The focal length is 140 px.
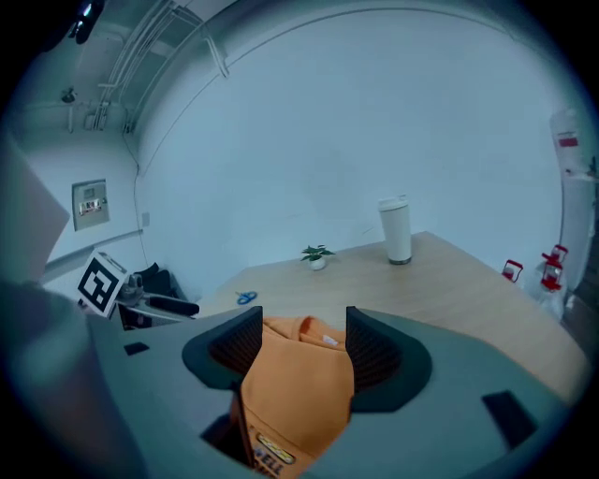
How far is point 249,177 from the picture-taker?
68.8 cm

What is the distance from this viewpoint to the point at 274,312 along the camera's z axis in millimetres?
342

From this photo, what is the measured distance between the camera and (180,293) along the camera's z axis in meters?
1.413

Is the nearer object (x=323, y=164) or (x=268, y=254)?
(x=323, y=164)

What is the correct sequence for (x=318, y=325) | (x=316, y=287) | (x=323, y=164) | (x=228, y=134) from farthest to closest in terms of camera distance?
(x=228, y=134), (x=323, y=164), (x=316, y=287), (x=318, y=325)

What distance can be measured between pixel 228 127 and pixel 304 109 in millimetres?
454

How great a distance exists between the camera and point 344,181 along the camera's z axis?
1.835ft

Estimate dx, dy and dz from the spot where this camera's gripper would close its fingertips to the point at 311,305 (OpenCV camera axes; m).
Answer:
(0.032, 0.112, 0.227)

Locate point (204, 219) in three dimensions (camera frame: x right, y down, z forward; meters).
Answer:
(-0.676, -0.141, 0.878)

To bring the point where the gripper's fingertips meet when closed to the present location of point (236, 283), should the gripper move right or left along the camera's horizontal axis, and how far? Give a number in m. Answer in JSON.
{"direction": "left", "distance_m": 0.302}

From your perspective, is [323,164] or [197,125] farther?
[197,125]

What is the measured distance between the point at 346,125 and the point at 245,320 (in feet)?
2.318

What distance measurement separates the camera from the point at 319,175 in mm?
584

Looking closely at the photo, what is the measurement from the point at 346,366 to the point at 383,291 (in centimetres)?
19.6

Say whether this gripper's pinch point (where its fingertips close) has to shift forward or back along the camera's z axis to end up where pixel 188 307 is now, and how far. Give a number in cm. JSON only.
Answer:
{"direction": "forward", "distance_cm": 10.8}

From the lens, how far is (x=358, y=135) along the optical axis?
48.5cm

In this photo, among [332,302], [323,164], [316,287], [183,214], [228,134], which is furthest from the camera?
[183,214]

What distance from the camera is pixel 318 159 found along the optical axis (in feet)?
1.855

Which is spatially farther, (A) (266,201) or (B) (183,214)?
(B) (183,214)

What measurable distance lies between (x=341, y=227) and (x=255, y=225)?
45.4cm

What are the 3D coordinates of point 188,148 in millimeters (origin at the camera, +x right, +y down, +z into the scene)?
(-823, -669, 769)

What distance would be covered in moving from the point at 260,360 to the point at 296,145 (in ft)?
2.436

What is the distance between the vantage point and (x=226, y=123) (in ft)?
2.088

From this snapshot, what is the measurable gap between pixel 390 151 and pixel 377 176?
123 millimetres

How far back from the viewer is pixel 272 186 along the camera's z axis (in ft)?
2.177

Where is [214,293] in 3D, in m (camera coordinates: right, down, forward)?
(-0.400, 0.250, 0.577)

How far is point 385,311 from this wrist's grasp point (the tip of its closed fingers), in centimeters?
23.0
